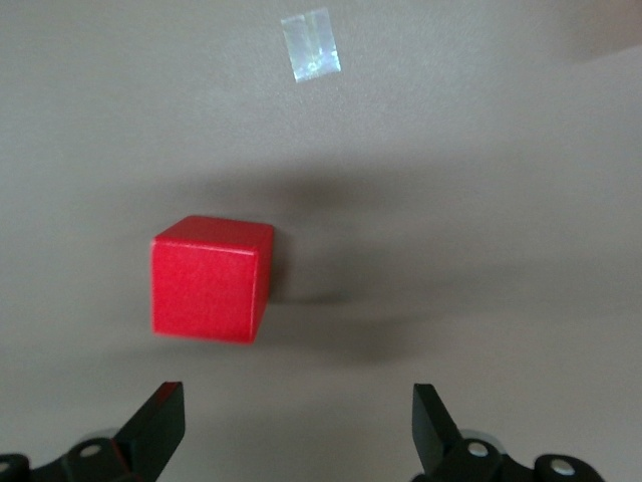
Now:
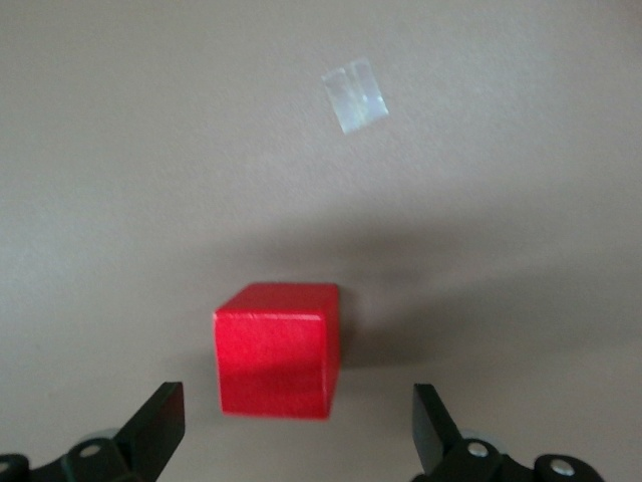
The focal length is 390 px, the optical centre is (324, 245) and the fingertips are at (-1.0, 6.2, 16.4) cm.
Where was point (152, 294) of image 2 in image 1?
[87, 216]
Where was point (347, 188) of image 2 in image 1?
[293, 136]
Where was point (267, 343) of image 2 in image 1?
[201, 272]
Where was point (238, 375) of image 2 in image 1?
[171, 298]
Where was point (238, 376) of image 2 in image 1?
[171, 299]
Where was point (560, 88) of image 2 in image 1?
[494, 74]
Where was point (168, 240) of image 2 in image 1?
[106, 163]
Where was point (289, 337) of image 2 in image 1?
[223, 269]
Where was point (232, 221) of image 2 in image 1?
[175, 152]
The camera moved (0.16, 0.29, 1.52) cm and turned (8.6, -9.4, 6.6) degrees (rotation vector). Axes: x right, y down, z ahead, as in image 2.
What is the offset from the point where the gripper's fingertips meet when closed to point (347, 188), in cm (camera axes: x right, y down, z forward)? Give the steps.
Same point in image 1: (293, 136)
Lens distortion: small
Corrected for the turn = (293, 136) rotated by (-8.6, 9.4, -6.6) degrees = (348, 198)
Shift in y = 198 - 188 = 10 px
Pixels from centre = 198 - 245 = -47 px
Depth = (focal length * move down - pixels from centre * move ahead) / shift = (390 * 0.29 - (-47) * 1.52) / 10 = (113.1 - (-71.44)) / 10 = 184.54 / 10 = 18.5 cm
Right of the camera = (x - centre x) * depth / focal length = (347 - 324) * 18.5 / 390 = 1.1 cm
Down from the camera = (y - centre y) * depth / focal length = (188 - 245) * 18.5 / 390 = -2.7 cm
Offset = (right, down, depth) - fingertips = (1.1, -2.7, 18.5) - (-1.0, 6.2, 16.4) = (2.1, -8.9, 2.1) cm
Between the fingers? no
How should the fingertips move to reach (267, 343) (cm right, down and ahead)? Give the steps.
Same point in image 1: (201, 272)
Lens distortion: small
Corrected for the turn = (201, 272) rotated by (-8.6, 9.4, -6.6) degrees = (274, 340)
Shift in x = 274 - 267 = 7 px, too small to triangulate
Depth ~ 15.5 cm
Right of the camera = (x - centre x) * depth / focal length = (267 - 324) * 15.5 / 390 = -2.3 cm
Down from the camera = (y - centre y) * depth / focal length = (343 - 245) * 15.5 / 390 = 3.9 cm
Offset = (right, down, depth) - fingertips = (-2.3, 3.9, 15.5) - (-1.0, 6.2, 16.4) = (-1.3, -2.3, -0.9) cm
Between the fingers? no
